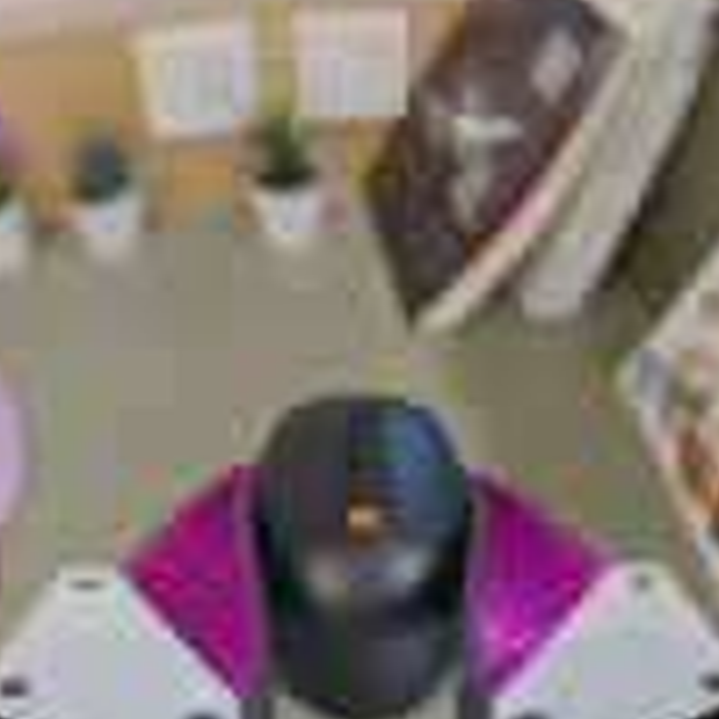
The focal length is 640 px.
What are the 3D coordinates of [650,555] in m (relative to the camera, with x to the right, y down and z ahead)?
(0.168, 0.123, 0.335)

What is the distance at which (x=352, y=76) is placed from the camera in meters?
0.462

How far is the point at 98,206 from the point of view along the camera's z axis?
1.464 feet

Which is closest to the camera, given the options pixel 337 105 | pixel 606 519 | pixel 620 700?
pixel 620 700

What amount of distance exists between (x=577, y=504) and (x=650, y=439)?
0.071 meters

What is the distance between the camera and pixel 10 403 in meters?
0.388

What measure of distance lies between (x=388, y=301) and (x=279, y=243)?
0.103 metres

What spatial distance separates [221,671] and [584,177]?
0.369 metres

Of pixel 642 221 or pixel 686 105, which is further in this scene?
pixel 642 221

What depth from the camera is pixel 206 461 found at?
379 mm

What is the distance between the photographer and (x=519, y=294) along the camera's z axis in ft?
1.505

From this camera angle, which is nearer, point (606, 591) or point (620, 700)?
point (620, 700)

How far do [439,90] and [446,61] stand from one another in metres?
0.025

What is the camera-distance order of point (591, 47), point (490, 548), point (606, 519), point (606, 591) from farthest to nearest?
point (606, 519) → point (591, 47) → point (490, 548) → point (606, 591)

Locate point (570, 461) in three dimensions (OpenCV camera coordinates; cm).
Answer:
(13.0, 6.7, 38.0)

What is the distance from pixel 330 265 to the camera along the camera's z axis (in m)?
0.492

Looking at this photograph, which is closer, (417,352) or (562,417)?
(562,417)

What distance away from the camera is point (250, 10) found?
41.0cm

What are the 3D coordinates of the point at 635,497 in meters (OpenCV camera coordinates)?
(0.167, 0.091, 0.360)

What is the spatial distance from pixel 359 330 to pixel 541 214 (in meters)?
0.150

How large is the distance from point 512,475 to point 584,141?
204mm

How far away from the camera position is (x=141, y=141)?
0.474 m

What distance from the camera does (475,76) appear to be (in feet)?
1.358
